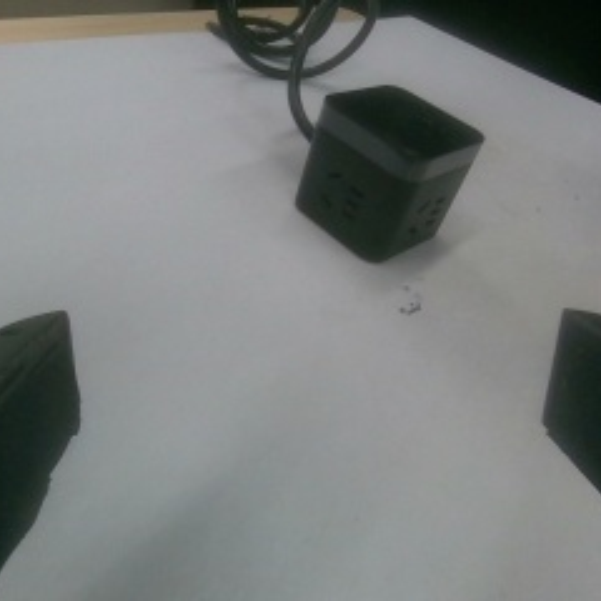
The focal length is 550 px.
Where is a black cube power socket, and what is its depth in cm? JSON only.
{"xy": [391, 151], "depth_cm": 22.1}
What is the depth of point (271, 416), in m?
0.181
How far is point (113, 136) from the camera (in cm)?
29.0
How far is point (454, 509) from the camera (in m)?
0.170
